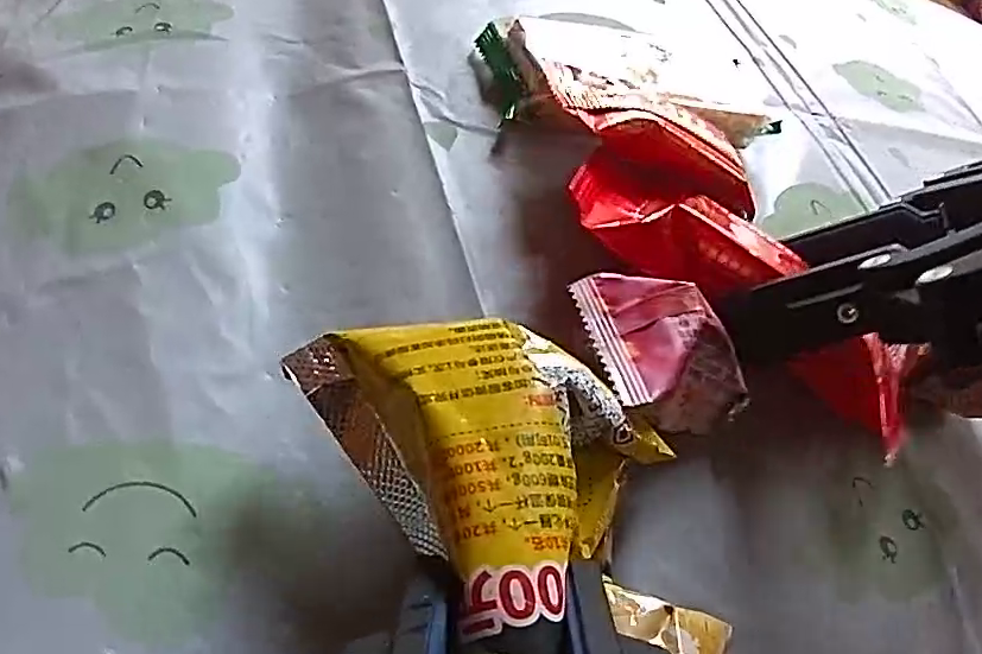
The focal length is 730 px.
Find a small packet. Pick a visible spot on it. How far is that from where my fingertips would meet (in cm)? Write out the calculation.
Where the fingertips would meet: pixel (500, 577), depth ≈ 13.1 cm
Small packet: pixel (669, 359), depth ≈ 15.7 cm
Forward = object depth - fingertip depth = 15.7 - 13.1 = 2.6 cm
Right of the fingertips ≈ 3.7 cm
Down from the fingertips ≈ -4.1 cm
Straight-line distance = √(forward² + right² + down²) = √(2.6² + 3.7² + (-4.1)²) = 6.1 cm
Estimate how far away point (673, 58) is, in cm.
24.7
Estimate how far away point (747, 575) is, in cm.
16.0
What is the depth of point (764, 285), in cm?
17.2
